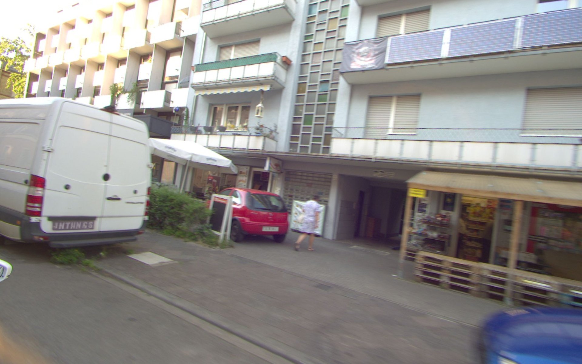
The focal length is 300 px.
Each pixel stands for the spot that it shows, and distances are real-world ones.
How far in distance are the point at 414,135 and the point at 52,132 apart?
911 centimetres

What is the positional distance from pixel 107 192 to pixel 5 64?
187 feet

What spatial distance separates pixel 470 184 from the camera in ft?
21.4

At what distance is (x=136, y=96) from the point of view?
86.0 ft

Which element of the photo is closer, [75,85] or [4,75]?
[75,85]

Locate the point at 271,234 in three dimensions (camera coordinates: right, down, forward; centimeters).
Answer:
(-59, 121, 838)

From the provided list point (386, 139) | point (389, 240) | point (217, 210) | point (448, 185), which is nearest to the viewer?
point (448, 185)

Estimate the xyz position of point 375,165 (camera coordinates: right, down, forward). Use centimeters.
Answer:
(275, -78, 990)

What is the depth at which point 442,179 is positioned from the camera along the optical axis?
7.19 meters

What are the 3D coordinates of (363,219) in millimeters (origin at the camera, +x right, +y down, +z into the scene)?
(3436, 1347, 14339)

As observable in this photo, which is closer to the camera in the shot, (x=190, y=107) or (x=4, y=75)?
(x=190, y=107)

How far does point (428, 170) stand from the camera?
867 cm

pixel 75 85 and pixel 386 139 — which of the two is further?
pixel 75 85

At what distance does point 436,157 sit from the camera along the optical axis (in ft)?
27.2

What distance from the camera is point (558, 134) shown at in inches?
296

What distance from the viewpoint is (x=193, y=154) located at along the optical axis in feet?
33.9

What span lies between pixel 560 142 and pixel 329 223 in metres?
6.92

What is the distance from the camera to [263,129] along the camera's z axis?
12645 millimetres

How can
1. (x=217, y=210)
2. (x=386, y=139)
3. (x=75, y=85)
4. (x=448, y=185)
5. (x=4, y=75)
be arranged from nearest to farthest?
(x=448, y=185) → (x=217, y=210) → (x=386, y=139) → (x=75, y=85) → (x=4, y=75)

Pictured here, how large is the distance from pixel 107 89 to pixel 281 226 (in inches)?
1231

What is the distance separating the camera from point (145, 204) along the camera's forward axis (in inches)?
231

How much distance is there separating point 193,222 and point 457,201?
774 centimetres

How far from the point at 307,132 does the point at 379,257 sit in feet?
20.4
